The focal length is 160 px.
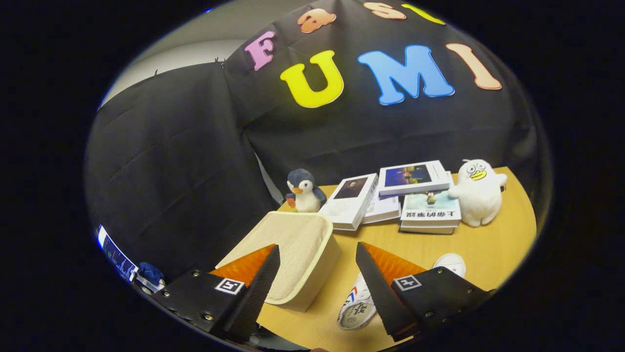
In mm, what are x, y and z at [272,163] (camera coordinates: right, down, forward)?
(-327, -155, 1110)

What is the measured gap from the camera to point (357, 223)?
0.448m

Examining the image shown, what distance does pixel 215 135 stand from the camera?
2.905 feet

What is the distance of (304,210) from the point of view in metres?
0.640

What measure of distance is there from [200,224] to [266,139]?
0.768 meters

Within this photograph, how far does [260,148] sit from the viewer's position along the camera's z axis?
1.070m

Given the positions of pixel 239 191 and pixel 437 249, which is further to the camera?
pixel 239 191

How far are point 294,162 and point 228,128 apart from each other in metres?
0.575

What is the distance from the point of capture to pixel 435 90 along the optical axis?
0.414 m

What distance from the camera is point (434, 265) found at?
233 mm

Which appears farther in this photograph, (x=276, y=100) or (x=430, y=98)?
(x=276, y=100)

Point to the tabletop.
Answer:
(488,249)

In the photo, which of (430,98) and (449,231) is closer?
(449,231)

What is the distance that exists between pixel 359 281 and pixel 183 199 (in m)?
0.986

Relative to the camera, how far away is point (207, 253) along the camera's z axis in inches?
29.28

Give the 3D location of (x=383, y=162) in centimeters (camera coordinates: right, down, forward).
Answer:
(31.8, -11.2, 73.9)

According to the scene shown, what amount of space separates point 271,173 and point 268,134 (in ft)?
1.196

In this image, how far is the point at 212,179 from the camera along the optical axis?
874 mm
